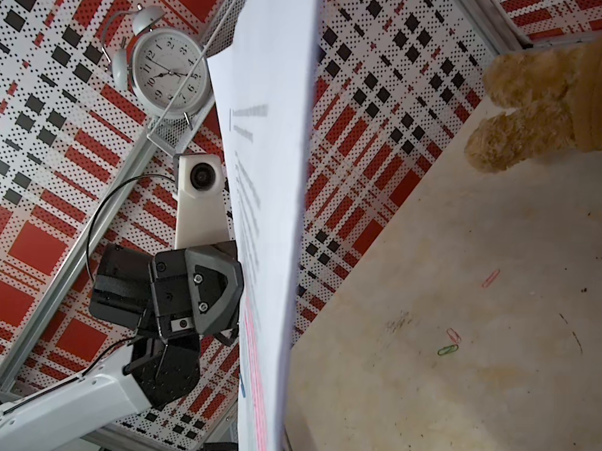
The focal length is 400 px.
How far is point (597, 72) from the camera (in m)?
0.42
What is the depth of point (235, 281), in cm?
29.9
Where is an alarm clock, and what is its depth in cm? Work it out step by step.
Position in the image: (150, 70)
Opposite edges: (137, 98), (188, 33)
Span in pixels = √((188 − 137)² + (98 − 33)²) = 83 px
Real span ≈ 10.9 cm
Depth = focal length × real span / span in pixels = 400 × 10.9 / 83 = 52.5 cm
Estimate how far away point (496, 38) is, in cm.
71.3
